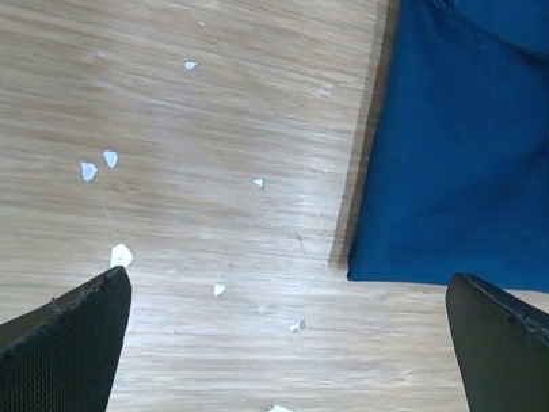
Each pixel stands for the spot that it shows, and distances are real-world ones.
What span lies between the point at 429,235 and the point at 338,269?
0.05 meters

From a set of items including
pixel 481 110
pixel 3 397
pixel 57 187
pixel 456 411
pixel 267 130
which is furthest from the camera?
pixel 456 411

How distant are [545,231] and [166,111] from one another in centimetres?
21.2

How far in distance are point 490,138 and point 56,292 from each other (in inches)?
8.69

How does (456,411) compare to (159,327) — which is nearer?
(159,327)

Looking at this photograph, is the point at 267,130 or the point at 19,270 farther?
the point at 267,130

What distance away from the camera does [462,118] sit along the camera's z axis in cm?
26.5

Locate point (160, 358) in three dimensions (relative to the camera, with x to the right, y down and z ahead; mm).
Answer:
(-53, 71, 249)

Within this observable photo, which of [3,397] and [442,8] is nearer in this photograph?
[3,397]

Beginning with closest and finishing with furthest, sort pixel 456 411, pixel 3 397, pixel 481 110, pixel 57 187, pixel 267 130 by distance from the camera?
1. pixel 3 397
2. pixel 57 187
3. pixel 267 130
4. pixel 481 110
5. pixel 456 411

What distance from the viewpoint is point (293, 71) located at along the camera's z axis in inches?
9.65

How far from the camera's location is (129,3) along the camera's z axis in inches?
8.61

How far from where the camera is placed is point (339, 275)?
272mm

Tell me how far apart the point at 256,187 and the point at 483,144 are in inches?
4.73

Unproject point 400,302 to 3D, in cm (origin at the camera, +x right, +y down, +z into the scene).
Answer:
(6.9, 5.3, 28.8)

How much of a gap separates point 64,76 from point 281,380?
175 mm

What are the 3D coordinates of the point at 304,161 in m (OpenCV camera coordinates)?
(0.014, -0.021, 0.255)

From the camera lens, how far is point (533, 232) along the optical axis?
28.5 cm

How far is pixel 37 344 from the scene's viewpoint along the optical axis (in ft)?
0.32

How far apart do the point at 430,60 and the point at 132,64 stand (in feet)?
0.45

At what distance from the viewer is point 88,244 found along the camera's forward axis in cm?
23.0

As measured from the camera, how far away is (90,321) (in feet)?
0.40

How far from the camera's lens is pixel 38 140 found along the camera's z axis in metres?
0.22
